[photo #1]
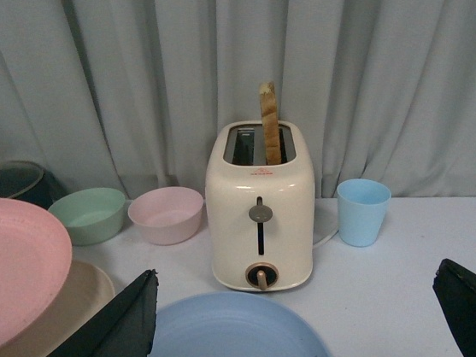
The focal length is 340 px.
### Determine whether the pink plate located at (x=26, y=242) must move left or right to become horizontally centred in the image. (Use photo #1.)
right

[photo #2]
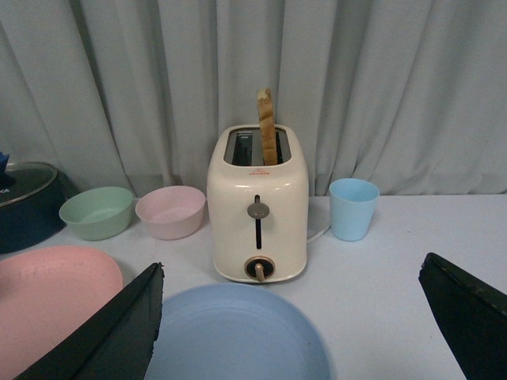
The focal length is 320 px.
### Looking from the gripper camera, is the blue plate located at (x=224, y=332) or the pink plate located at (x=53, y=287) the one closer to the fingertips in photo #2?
blue plate

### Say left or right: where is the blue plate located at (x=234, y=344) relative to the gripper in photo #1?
left

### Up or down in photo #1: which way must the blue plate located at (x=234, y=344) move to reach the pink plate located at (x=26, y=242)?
up

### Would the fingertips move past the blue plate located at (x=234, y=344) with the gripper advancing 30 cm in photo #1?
yes

